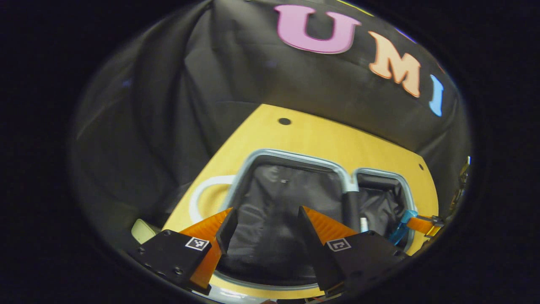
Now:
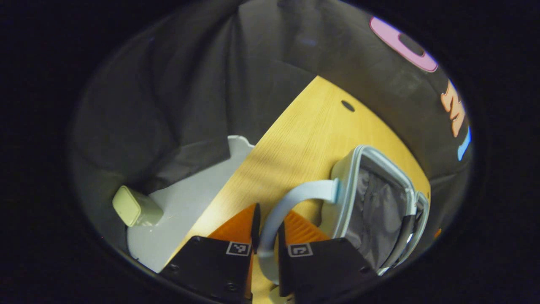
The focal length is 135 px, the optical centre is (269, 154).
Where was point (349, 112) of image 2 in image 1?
[285, 126]
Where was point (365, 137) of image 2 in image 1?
[299, 141]
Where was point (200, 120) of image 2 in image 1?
[189, 161]
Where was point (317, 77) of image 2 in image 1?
[261, 105]
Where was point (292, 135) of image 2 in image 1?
[229, 157]
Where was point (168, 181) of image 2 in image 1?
hidden
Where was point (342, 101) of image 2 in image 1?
[279, 119]
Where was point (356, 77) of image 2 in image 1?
[288, 94]
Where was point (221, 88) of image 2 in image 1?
[196, 133]
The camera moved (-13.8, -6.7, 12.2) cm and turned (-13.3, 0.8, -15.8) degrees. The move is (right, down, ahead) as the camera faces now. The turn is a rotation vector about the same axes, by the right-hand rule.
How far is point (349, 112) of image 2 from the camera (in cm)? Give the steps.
Match in image 1: (285, 126)
Lens distortion: too large to triangulate
Depth ≈ 32.8 cm
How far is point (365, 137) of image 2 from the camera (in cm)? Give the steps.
Match in image 1: (299, 141)
Lens distortion: too large to triangulate
Depth ≈ 29.2 cm
